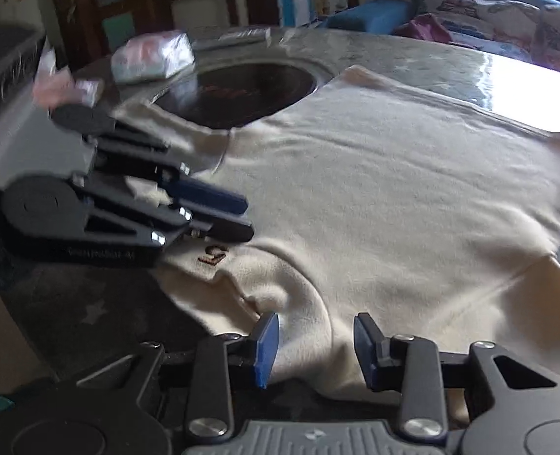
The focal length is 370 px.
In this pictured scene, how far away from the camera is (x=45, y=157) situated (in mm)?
167

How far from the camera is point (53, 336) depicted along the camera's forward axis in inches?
7.94

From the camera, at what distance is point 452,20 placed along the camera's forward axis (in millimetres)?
1386

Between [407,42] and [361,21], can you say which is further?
[361,21]

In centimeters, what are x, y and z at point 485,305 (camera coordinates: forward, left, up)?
(16.6, -10.6, -4.1)

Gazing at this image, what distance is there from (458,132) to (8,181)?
342 millimetres

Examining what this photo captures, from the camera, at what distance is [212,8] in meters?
2.309

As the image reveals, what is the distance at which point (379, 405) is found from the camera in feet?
0.478

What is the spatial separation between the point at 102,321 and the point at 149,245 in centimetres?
8.2

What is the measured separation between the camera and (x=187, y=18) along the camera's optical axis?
244.7cm

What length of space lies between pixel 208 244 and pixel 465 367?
0.167 m

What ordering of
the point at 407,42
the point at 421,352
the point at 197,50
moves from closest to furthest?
the point at 421,352, the point at 407,42, the point at 197,50

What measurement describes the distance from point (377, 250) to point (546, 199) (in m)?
0.143

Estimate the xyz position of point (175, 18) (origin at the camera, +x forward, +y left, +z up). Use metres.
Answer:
(2.476, 0.861, 1.641)

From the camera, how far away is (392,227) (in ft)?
0.734

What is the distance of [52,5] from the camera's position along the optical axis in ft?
10.919

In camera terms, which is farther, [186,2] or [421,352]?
[186,2]
